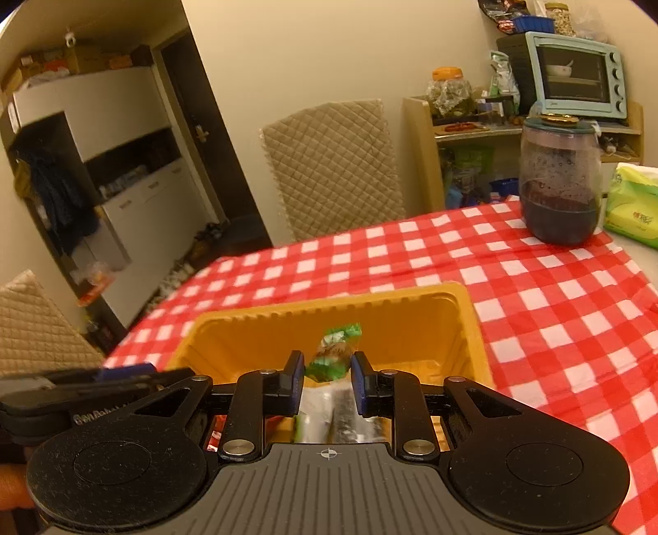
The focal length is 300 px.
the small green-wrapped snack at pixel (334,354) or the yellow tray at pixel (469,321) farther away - the yellow tray
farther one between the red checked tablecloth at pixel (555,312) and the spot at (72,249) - the spot at (72,249)
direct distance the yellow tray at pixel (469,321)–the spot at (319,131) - 92.6cm
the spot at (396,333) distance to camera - 26.3cm
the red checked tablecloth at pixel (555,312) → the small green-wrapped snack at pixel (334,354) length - 25.6cm
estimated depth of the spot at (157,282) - 221.7cm
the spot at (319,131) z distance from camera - 94.4cm
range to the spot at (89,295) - 169.3cm
